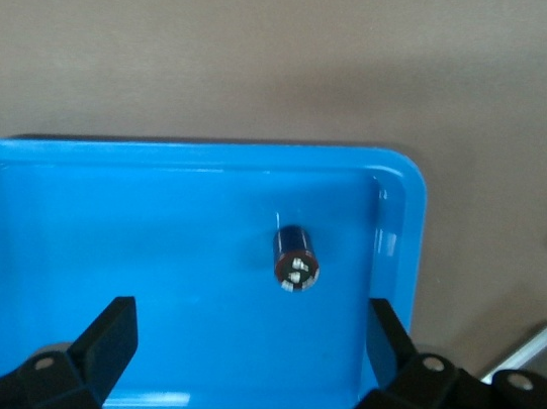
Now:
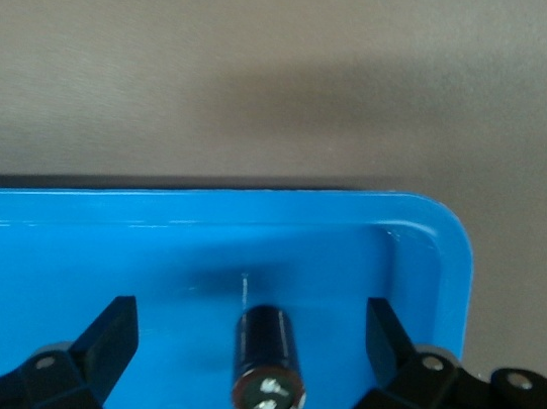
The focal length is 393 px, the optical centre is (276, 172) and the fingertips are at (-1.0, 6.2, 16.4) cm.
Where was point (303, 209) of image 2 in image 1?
[316, 158]
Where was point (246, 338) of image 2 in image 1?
[281, 242]
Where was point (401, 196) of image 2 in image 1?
[381, 151]
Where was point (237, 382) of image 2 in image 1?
[277, 261]
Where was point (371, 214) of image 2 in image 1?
[360, 161]
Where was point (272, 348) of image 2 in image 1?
[298, 245]
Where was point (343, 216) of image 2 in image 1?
[342, 163]
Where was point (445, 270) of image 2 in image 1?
[408, 198]
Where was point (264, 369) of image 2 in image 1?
[294, 253]
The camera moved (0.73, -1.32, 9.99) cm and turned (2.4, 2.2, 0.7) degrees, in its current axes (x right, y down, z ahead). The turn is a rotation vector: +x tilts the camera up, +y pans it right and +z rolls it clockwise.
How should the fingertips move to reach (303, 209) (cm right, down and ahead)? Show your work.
Match in image 1: (316, 158)
Lens distortion: small
Without the rotation = (316, 158) rotated by (-2.4, -2.2, -0.7) degrees = (301, 174)
Disparity in y = 174 - 209 = -35 px
Pixels from centre = 174 - 172 = 2 px
Depth = (focal length * move down - pixels from centre * move ahead) / disparity = (393 * (-1.32) - 2 * 9.99) / (-35) = (-518.76 - 19.98) / (-35) = -538.74 / (-35) = 15.4 cm
Right of the camera = (x - centre x) * depth / focal length = (303 - 276) * 15.4 / 393 = 1.1 cm
Down from the camera = (y - centre y) * depth / focal length = (209 - 172) * 15.4 / 393 = 1.4 cm
From the fingertips = (right, down, depth) - fingertips = (1.1, 1.4, 15.4) - (-1.0, 6.2, 16.4) = (2.1, -4.8, -1.0) cm
Between the fingers? no
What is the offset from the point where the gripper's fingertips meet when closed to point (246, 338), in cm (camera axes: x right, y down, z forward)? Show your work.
Match in image 1: (281, 242)
Lens distortion: small
Without the rotation = (281, 242) rotated by (-2.4, -2.2, -0.7) degrees = (267, 259)
Disparity in y = 259 - 338 = -79 px
Pixels from centre = 259 - 172 = 87 px
Depth = (focal length * move down - pixels from centre * move ahead) / disparity = (393 * (-1.32) - 87 * 9.99) / (-79) = (-518.76 - 869.13) / (-79) = -1387.89 / (-79) = 17.6 cm
Right of the camera = (x - centre x) * depth / focal length = (246 - 276) * 17.6 / 393 = -1.3 cm
Down from the camera = (y - centre y) * depth / focal length = (338 - 172) * 17.6 / 393 = 7.4 cm
From the fingertips = (right, down, depth) - fingertips = (-1.3, 7.4, 17.6) - (-1.0, 6.2, 16.4) = (-0.3, 1.2, 1.2) cm
Between the fingers? maybe
